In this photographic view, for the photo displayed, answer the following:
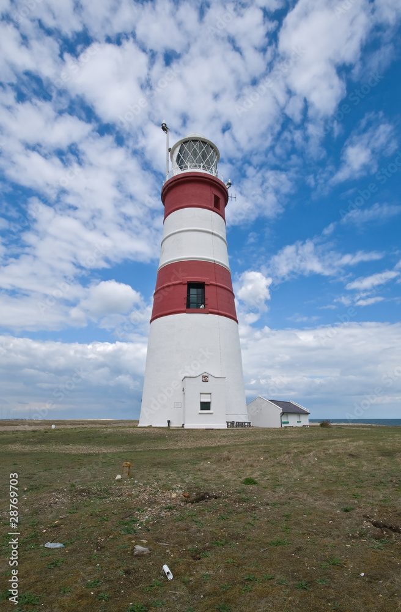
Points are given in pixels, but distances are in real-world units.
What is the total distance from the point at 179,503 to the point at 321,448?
794 cm

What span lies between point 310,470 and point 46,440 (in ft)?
50.2

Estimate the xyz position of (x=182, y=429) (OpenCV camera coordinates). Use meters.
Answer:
(-1.16, 7.90, 23.23)

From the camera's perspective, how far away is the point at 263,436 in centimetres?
2042

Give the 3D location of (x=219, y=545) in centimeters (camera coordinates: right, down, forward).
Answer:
(34, 428, 648)

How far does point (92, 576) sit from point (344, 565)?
153 inches

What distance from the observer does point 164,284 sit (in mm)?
28859

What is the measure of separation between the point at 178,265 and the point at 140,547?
2359 centimetres

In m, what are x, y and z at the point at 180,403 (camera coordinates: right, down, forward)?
(-1.39, 6.82, 25.34)

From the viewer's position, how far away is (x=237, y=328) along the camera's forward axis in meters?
29.2

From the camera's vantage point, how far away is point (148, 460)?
13711mm

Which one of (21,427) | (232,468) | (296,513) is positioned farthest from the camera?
(21,427)

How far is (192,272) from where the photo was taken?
2817 centimetres

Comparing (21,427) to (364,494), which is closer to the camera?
(364,494)

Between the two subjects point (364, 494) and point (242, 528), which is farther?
point (364, 494)

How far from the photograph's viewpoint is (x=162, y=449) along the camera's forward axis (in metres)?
16.7

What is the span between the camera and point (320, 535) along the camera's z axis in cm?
681

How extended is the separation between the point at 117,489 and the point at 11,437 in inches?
613

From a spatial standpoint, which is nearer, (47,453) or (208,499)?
(208,499)

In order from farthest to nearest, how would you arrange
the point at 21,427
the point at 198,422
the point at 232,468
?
the point at 21,427, the point at 198,422, the point at 232,468

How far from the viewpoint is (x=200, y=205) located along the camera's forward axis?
98.6 feet

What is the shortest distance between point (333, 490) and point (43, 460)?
10914 millimetres

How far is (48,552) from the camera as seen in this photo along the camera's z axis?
6266mm
